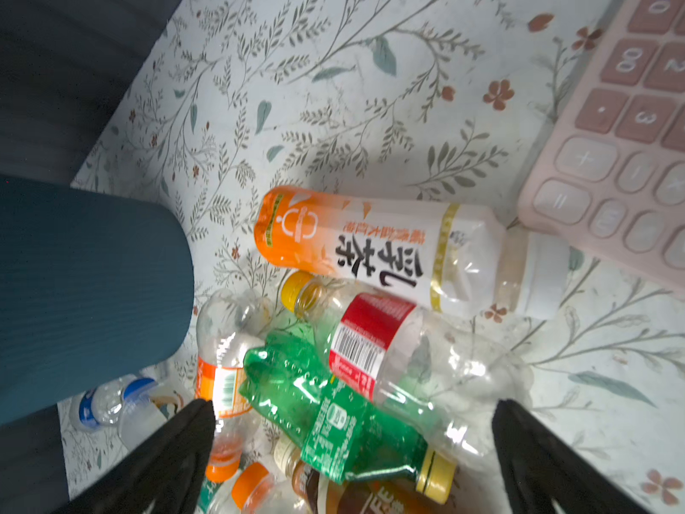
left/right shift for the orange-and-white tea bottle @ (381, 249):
17 millimeters right
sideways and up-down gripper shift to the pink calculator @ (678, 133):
141 millimeters right / 74 millimeters up
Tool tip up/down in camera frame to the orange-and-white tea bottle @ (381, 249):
up
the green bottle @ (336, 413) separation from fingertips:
115 millimeters
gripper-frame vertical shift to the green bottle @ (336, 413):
93 millimeters down
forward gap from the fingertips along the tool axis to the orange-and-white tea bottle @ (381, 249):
83 millimeters
